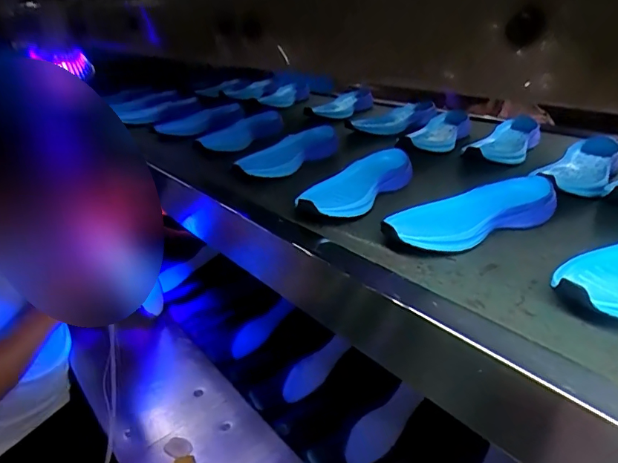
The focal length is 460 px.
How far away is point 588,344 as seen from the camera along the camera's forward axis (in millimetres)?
390

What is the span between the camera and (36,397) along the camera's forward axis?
1.035 metres

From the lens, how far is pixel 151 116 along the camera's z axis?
4.565ft

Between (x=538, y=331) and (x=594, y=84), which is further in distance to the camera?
(x=538, y=331)

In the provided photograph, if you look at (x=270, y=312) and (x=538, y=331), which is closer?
(x=538, y=331)

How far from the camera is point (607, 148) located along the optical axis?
0.833 m

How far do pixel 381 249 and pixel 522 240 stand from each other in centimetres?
17.3

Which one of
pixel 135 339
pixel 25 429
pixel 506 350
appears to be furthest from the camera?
pixel 135 339

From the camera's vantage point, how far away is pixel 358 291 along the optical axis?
0.882 m

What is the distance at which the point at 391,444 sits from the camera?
828 millimetres

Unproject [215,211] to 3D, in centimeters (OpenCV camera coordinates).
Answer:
(-17.3, -3.8, 84.9)

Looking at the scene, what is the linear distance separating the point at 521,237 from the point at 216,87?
1.420m

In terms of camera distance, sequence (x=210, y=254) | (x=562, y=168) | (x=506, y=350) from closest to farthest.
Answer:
(x=506, y=350), (x=562, y=168), (x=210, y=254)

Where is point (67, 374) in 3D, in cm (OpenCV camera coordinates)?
(-56.2, 33.2, 106.0)

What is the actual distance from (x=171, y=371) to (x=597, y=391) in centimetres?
86.5

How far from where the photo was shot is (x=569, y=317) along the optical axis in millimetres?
425

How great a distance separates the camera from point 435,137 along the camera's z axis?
3.183ft

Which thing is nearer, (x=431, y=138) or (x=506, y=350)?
(x=506, y=350)

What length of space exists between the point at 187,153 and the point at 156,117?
1.249 ft

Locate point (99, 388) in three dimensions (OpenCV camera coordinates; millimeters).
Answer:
(-486, 364, 1056)

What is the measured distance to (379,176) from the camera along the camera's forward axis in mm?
704

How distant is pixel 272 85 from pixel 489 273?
121.2 cm

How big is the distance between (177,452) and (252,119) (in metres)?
0.762
